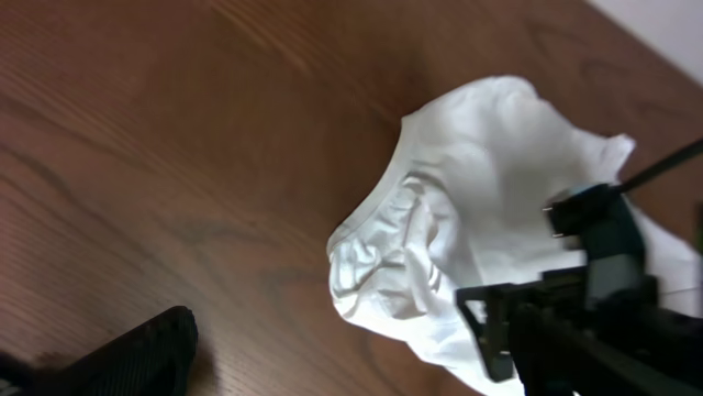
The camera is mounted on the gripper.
The camera sees the white cloth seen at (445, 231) at a depth of 367 mm.
With respect to the fingers, the white cloth is located on the right.
